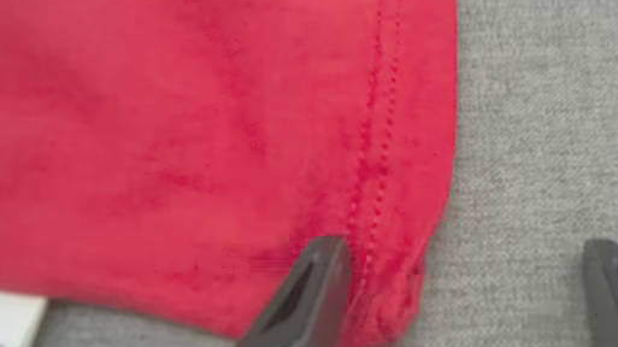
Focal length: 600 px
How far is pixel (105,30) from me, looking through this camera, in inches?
5.3 in

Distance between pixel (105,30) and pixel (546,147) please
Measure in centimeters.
9.3 cm

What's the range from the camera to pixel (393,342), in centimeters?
9.2 cm

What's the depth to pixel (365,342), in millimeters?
93 mm

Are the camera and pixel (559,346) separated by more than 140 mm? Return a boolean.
False

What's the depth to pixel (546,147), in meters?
0.107 m

